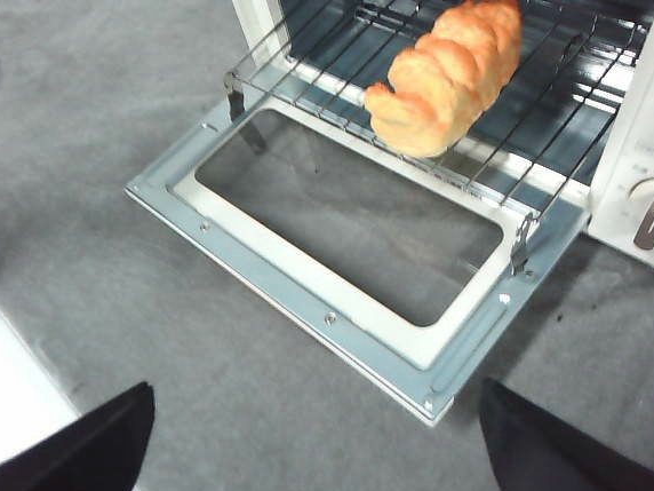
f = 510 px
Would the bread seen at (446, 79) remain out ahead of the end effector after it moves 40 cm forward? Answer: no
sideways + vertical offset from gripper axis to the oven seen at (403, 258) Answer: 2.5 in to the right and 2.1 in down
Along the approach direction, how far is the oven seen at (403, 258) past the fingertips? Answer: 9.9 in
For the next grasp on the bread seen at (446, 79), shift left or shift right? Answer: right
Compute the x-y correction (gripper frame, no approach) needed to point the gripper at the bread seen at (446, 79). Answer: 2.9 in to the right and 2.7 in up
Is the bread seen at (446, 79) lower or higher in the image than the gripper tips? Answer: higher
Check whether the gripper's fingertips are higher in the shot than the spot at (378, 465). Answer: yes
